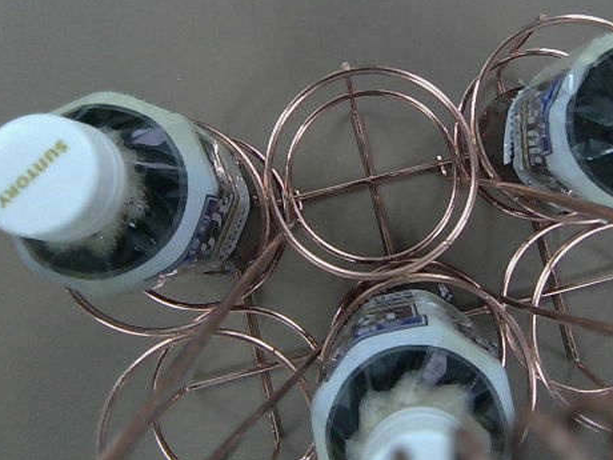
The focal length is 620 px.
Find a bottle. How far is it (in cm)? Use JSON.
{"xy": [116, 194], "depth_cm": 16.1}
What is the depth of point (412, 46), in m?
0.369
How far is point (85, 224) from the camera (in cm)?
15.3
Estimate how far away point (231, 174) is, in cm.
23.3
